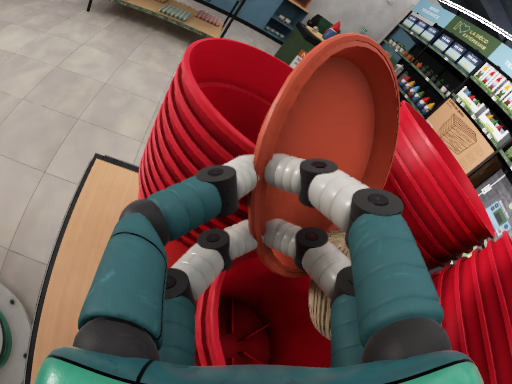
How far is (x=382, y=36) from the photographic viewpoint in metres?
4.865

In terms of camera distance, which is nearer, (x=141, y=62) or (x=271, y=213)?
(x=271, y=213)

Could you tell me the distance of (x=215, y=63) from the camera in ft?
1.311

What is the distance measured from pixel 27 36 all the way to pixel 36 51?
1.031 ft

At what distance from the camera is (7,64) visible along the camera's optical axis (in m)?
1.170

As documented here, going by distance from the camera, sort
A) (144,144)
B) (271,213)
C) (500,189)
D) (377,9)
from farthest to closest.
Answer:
(377,9), (500,189), (144,144), (271,213)

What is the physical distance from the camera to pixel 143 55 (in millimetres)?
2071

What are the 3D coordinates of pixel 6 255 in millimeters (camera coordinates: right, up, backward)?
(-1065, -271, -755)

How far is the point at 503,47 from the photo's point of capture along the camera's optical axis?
1.843 metres

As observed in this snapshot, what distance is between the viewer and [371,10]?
4410 millimetres

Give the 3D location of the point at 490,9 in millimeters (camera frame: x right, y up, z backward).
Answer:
(4283, 3333, -2642)

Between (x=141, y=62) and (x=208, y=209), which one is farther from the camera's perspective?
(x=141, y=62)

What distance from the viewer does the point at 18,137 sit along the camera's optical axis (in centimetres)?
103.7

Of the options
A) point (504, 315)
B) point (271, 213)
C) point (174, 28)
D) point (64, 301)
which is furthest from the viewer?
point (174, 28)

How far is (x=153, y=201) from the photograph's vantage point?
85 millimetres

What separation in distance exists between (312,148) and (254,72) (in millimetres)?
348

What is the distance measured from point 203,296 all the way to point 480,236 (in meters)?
0.575

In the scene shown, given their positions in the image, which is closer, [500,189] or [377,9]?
[500,189]

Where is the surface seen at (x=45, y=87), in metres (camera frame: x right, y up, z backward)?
(-1.417, 0.704, -1.297)

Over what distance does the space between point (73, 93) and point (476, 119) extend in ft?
12.401

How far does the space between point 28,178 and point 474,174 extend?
3731 millimetres

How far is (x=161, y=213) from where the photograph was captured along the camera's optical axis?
0.083 metres

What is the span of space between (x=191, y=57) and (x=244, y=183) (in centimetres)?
28.5
